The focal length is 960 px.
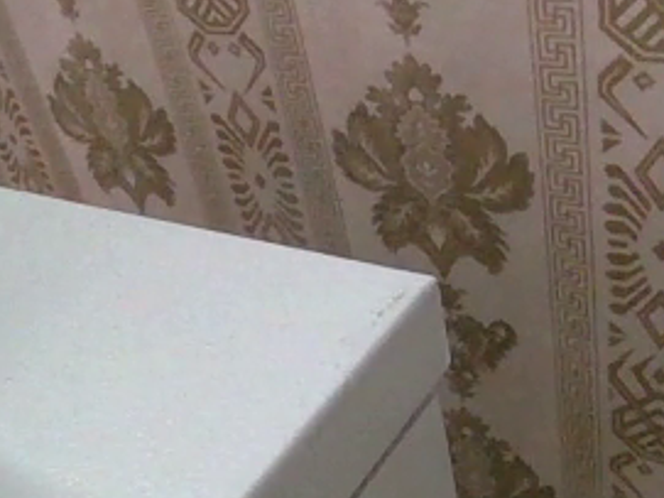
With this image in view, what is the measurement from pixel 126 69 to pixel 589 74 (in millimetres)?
174

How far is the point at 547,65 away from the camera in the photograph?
0.250 metres

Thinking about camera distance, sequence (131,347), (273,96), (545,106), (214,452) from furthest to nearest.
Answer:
(273,96) → (545,106) → (131,347) → (214,452)

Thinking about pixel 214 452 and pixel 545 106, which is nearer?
pixel 214 452

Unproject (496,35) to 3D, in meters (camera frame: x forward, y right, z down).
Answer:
(0.254, 0.042, -0.055)

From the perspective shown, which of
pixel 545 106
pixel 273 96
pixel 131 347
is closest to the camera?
pixel 131 347

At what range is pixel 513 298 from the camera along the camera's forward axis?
0.987 feet

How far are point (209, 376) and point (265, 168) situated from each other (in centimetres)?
20.3

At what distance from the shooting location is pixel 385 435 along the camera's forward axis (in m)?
0.143

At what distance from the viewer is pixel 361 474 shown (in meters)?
0.139

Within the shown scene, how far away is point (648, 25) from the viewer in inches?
9.00

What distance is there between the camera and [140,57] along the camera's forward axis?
0.340m

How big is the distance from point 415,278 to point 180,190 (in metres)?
0.235

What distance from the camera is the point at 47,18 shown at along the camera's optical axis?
35.9 cm

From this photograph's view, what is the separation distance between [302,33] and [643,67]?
102mm

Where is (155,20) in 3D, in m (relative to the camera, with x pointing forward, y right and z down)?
(0.326, -0.059, -0.076)

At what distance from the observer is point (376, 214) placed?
1.038 ft

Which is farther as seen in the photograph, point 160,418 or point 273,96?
point 273,96

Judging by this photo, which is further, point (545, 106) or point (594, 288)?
point (594, 288)

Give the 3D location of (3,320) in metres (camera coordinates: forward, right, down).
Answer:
(0.160, -0.056, 0.012)

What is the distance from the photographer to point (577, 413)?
0.311 m

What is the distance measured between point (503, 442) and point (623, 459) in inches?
1.80

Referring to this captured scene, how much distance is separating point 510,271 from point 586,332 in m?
0.029
